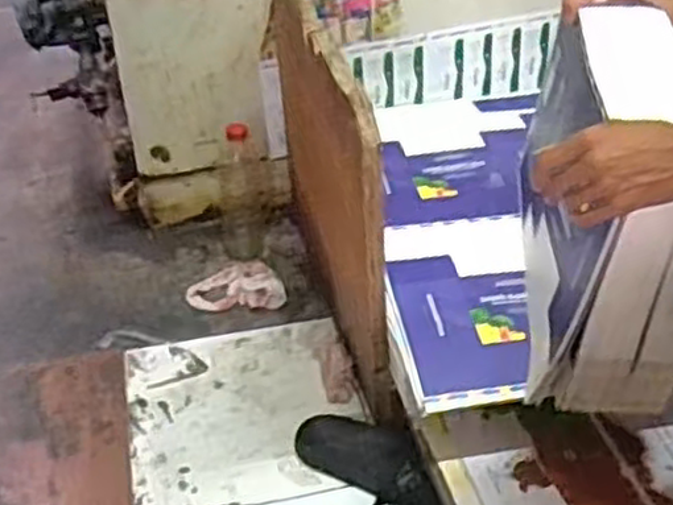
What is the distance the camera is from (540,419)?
1.01 metres

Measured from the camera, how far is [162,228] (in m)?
1.46

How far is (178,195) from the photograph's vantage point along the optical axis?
4.750ft

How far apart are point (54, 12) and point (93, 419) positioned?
67.3 centimetres

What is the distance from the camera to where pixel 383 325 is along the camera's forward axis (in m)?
1.02

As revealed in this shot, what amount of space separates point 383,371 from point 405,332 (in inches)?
3.07

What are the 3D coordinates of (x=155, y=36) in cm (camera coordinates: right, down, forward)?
(-25.8, -30.8, 128.8)

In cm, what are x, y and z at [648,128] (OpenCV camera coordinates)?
(25.5, -10.1, 72.5)

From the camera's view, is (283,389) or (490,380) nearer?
(490,380)

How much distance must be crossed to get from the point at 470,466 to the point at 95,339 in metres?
0.59

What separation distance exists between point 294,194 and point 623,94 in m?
0.69

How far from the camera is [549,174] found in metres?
0.77

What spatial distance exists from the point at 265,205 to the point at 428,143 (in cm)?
29.6

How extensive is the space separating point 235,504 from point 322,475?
10.7 centimetres

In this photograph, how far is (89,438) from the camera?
44.66 inches

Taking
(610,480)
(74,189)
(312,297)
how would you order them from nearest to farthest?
1. (610,480)
2. (312,297)
3. (74,189)

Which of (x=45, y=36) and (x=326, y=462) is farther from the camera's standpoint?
(x=45, y=36)

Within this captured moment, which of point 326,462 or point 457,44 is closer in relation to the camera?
point 326,462

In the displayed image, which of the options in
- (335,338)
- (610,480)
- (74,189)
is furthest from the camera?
(74,189)

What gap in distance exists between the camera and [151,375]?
1.22m

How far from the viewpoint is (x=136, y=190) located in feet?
4.77

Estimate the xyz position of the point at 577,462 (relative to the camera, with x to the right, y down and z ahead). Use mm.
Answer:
(262, 228, 967)

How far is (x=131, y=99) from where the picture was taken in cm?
133.9
